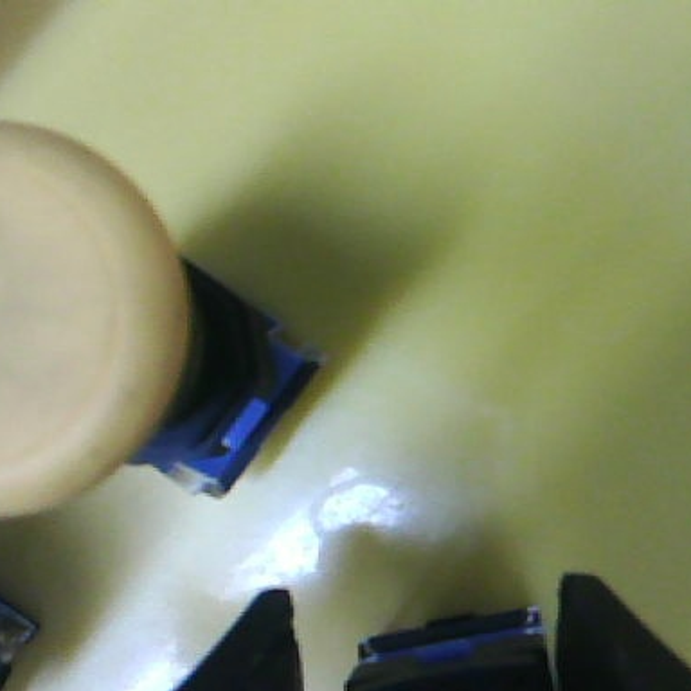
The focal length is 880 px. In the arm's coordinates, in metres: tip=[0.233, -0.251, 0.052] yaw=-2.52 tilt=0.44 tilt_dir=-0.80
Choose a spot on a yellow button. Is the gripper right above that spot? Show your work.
Yellow button: at (20, 301)
Spot straight below the gripper: (443, 654)
Error right in the picture ≈ -0.036 m
Error up in the picture ≈ 0.041 m
Picture right, in the arm's axes = (cos(yaw), sin(yaw)) = (cos(-2.52), sin(-2.52)) = (-0.813, -0.582)
Picture up, in the arm's axes = (-sin(yaw), cos(yaw)) = (0.582, -0.813)
Move = error right × picture right + error up × picture up = -0.036 × (-0.813, -0.582) + 0.041 × (0.582, -0.813) = (0.053, -0.012) m
Target = tip + move = (0.233, -0.251) + (0.053, -0.012) = (0.286, -0.263) m
Distance to move = √(0.053² + (-0.012)²) = 0.054 m
Lined up (within 0.02 m)? 0.054 ≥ 0.02, so no
